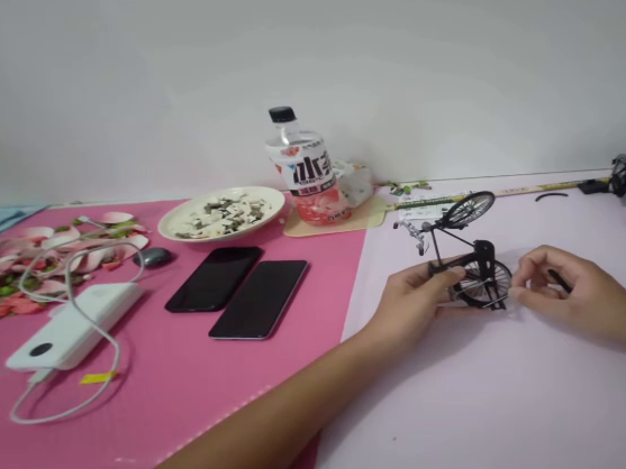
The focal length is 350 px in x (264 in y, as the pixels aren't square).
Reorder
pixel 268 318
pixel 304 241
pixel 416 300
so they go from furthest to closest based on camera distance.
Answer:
pixel 304 241
pixel 268 318
pixel 416 300

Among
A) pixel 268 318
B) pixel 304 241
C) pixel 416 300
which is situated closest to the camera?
pixel 416 300

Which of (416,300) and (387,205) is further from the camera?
(387,205)

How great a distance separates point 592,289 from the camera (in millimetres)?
251

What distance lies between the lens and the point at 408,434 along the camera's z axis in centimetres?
27.4

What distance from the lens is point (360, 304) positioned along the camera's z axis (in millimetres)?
431

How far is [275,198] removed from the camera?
0.728 metres

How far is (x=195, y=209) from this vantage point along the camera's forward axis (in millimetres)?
712

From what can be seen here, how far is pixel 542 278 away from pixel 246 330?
349mm

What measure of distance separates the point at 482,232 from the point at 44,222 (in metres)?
0.914

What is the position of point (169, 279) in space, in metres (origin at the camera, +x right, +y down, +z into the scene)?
(-0.198, 0.090, 0.596)

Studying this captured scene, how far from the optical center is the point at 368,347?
0.964 ft

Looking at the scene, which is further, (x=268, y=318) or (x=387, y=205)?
(x=387, y=205)

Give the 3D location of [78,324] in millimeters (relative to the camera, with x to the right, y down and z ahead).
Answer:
(-265, 145, 510)

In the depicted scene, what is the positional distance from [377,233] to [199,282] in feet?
0.877

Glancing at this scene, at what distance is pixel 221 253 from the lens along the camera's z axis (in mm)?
626

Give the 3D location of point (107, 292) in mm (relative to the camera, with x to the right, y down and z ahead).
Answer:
(-258, 106, 562)

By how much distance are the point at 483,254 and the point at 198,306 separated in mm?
377

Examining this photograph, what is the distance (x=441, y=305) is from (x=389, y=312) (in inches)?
2.93

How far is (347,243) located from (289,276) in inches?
4.35

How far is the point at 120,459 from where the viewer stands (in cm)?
34.9

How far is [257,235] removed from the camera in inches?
25.32
